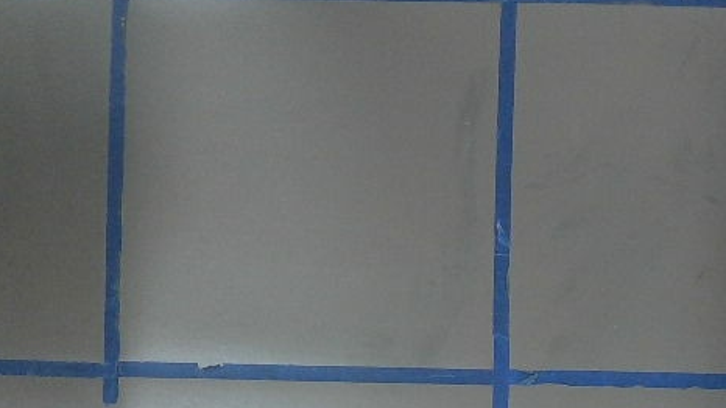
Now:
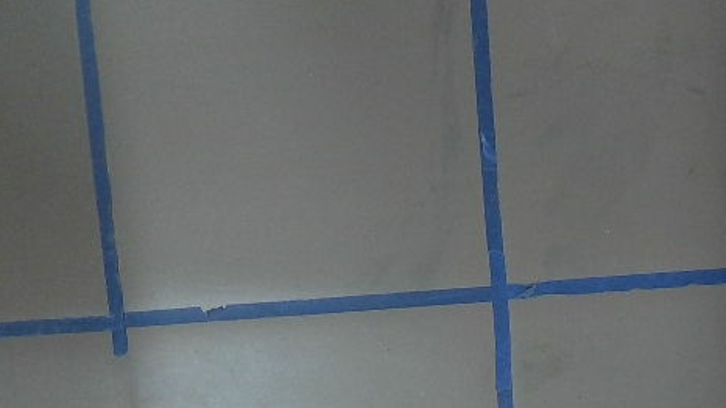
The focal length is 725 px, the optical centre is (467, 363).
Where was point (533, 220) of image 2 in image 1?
[541, 308]
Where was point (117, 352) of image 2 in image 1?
[106, 401]
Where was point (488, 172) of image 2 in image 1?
[501, 257]
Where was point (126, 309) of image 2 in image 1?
[122, 358]
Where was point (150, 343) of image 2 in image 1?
[141, 395]
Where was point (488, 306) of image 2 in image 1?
[488, 389]
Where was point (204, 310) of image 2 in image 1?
[201, 367]
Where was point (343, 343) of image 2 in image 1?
out of view
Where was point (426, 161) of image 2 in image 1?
[440, 240]
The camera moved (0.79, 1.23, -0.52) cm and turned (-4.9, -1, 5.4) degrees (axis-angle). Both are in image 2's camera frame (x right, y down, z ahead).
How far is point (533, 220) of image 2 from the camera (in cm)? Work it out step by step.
Match in image 1: (541, 308)
Lens distortion: small
Corrected for the turn = (541, 308) rotated by (4.9, 1, -5.4) degrees = (546, 238)
Disparity in y = 238 - 220 = 18 px
Pixels from centre = 238 - 363 = -125 px
Depth = (focal length * move down - pixels from centre * move ahead) / disparity = (725 * 1.23 - (-125) * (-0.52)) / 18 = (891.75 - 65) / 18 = 826.75 / 18 = 45.9 cm
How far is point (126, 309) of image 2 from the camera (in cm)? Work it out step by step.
Match in image 1: (122, 358)
Lens distortion: small
Corrected for the turn = (122, 358) rotated by (4.9, 1, -5.4) degrees = (135, 328)
Disparity in y = 328 - 309 = 19 px
Pixels from centre = 328 - 363 = -35 px
Depth = (focal length * move down - pixels from centre * move ahead) / disparity = (725 * 1.23 - (-35) * (-0.52)) / 19 = (891.75 - 18.2) / 19 = 873.55 / 19 = 46.0 cm
